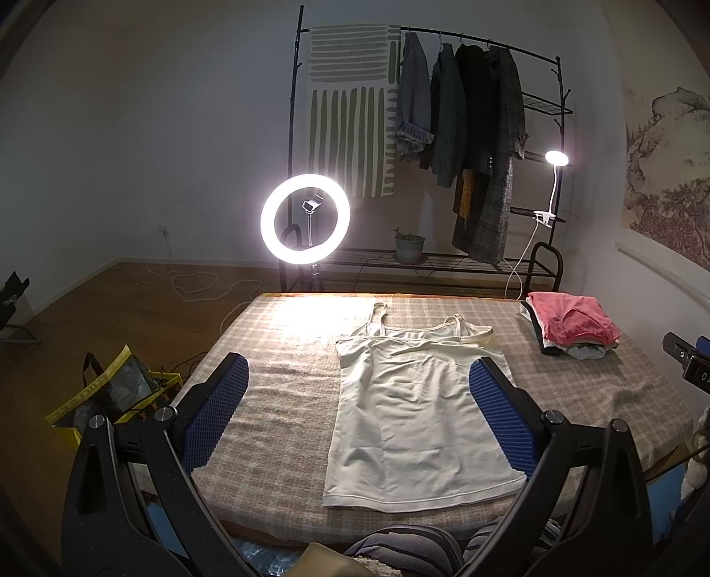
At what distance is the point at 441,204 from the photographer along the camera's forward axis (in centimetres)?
156.7

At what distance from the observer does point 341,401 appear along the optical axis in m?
0.43

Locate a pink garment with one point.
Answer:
(573, 323)

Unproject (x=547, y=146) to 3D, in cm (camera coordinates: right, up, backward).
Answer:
(121.1, 84.1, -123.5)

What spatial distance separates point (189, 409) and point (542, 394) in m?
0.56

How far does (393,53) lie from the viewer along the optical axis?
85.8cm

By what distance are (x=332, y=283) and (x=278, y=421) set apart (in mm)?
1216

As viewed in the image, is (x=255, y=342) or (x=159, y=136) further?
(x=159, y=136)

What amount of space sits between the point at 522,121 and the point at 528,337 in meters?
0.83

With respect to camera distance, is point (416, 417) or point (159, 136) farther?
point (159, 136)

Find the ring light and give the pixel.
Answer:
(305, 219)

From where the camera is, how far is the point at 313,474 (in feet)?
0.99

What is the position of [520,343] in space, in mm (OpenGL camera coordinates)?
(397, -153, -555)

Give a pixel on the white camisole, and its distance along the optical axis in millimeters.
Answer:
(413,409), 405 millimeters

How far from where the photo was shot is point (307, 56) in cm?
93.8

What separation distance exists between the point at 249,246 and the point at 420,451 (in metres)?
1.72

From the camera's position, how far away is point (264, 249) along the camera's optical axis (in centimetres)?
176.5

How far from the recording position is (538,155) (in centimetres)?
94.3

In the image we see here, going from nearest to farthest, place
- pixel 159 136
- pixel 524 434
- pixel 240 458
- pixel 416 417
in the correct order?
pixel 524 434 < pixel 240 458 < pixel 416 417 < pixel 159 136

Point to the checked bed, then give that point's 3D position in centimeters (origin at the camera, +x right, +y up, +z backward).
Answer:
[284, 382], at (-13.2, -19.2, -47.3)

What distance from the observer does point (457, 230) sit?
4.365 ft
